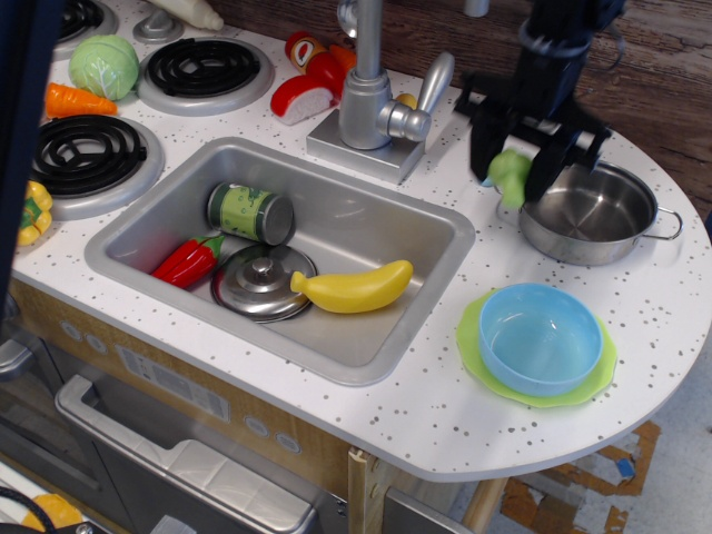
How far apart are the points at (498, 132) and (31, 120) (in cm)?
36.1
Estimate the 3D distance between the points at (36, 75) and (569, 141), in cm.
34.7
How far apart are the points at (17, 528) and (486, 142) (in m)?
0.340
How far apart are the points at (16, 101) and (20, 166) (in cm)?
1.5
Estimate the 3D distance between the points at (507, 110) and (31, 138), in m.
0.358
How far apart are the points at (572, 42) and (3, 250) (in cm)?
32.7
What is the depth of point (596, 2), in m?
0.359
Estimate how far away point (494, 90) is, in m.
0.432
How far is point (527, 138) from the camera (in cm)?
43.8
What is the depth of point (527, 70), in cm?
40.3
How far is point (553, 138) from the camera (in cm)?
43.2
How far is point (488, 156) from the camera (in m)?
0.466
